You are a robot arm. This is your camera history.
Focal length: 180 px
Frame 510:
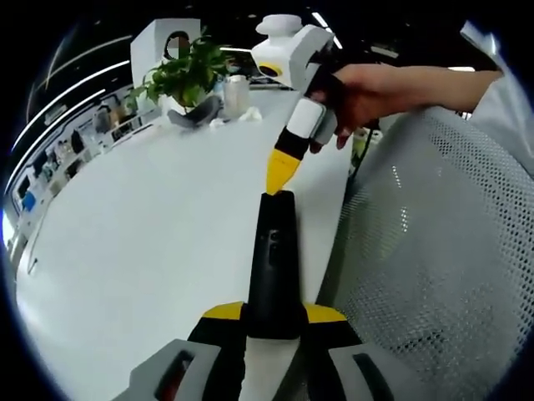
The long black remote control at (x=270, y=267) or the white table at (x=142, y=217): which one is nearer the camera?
the long black remote control
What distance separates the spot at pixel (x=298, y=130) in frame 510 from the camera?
12.8 cm
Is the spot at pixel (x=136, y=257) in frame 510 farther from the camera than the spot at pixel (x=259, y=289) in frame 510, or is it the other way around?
the spot at pixel (x=136, y=257) in frame 510
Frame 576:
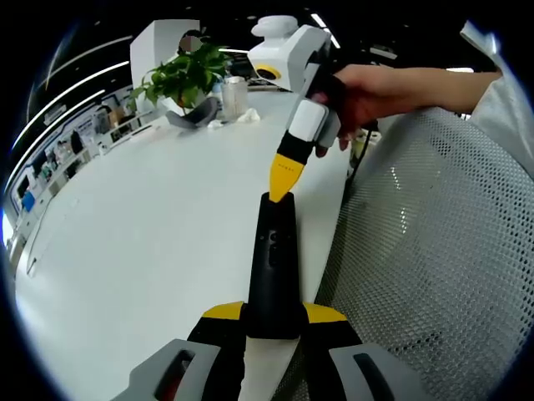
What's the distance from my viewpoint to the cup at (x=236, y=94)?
42.2 cm
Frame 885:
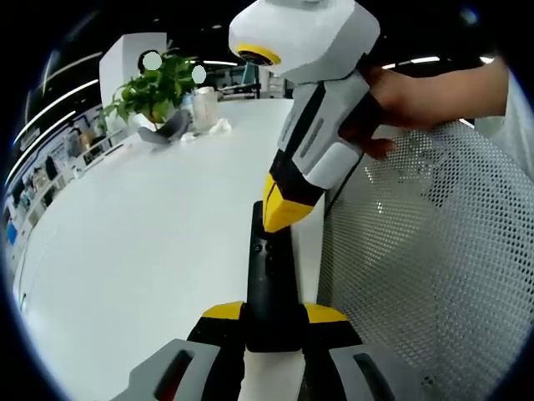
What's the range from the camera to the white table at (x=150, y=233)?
17.5 cm
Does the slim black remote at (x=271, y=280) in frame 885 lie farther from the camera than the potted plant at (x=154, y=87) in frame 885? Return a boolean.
false
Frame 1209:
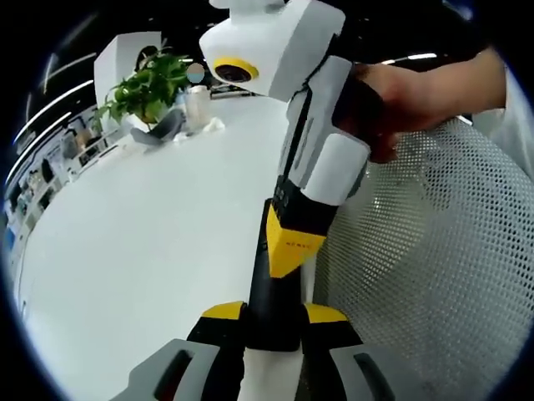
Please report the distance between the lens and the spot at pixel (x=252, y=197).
21.8 cm
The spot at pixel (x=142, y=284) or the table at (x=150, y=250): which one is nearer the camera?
the spot at pixel (x=142, y=284)
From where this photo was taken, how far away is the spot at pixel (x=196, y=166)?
28.4 cm
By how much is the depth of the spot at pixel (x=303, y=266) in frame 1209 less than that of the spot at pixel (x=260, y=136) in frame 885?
25.5 cm
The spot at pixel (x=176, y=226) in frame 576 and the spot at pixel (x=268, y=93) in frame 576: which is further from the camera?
the spot at pixel (x=268, y=93) in frame 576
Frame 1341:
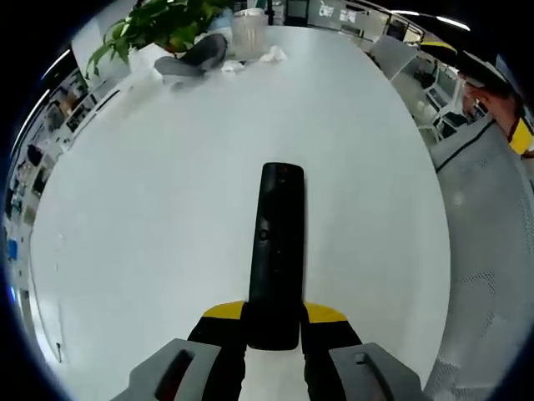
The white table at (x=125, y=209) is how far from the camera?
14.9 cm
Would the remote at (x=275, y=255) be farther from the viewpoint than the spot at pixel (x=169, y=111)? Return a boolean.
false
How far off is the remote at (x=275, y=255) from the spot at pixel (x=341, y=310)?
7.1 cm
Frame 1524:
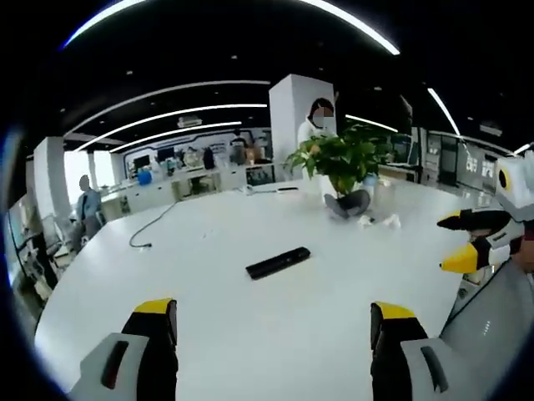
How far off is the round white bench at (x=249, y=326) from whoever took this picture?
23.2 cm
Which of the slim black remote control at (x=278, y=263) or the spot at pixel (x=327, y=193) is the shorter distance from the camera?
the slim black remote control at (x=278, y=263)
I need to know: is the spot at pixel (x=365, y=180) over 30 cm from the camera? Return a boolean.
true
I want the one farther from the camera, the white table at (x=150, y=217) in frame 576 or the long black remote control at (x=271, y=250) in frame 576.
the white table
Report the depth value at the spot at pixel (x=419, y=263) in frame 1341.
13.2 cm
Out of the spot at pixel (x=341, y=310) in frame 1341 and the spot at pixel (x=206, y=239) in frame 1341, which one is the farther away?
the spot at pixel (x=206, y=239) in frame 1341
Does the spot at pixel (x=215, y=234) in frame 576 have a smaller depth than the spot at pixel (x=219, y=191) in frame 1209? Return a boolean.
true
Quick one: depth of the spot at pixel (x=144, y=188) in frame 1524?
206.8 cm
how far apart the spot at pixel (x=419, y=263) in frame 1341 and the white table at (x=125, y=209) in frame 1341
32.7 cm
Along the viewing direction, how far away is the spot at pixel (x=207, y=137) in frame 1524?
419.7 cm
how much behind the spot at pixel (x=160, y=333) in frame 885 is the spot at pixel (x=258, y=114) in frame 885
54.8 cm
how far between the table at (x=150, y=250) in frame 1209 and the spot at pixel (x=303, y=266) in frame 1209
16.2 cm
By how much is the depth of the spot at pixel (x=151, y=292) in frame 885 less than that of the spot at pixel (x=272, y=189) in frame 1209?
10.6 cm
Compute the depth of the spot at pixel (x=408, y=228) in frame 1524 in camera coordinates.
45.9 cm
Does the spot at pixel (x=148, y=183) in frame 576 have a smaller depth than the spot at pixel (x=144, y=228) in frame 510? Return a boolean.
false
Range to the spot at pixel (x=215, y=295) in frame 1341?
12.4 cm
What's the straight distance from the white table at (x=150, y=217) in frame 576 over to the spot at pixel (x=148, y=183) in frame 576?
10.2 cm
